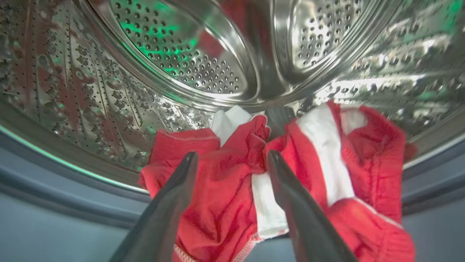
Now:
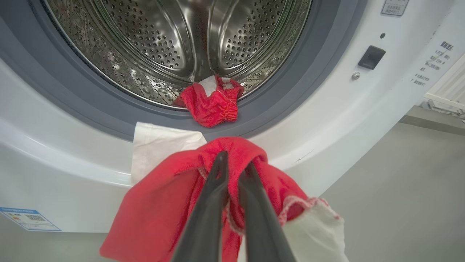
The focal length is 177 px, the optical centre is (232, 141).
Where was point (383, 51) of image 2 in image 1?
out of view
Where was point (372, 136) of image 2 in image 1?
out of view
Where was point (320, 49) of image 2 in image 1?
out of view
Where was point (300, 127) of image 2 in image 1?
out of view
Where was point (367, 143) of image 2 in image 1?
out of view
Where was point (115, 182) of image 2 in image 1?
out of view
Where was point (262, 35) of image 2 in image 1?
out of view
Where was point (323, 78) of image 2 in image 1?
out of view
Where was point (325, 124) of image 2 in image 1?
out of view
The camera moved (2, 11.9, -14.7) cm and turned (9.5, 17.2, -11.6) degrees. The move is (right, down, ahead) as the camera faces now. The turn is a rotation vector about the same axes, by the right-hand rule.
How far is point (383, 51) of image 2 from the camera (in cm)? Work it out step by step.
In image 1: out of view, so can't triangulate
Depth ≈ 18.6 cm
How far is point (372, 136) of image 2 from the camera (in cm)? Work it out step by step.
In image 1: out of view, so can't triangulate
Depth ≈ 25.8 cm
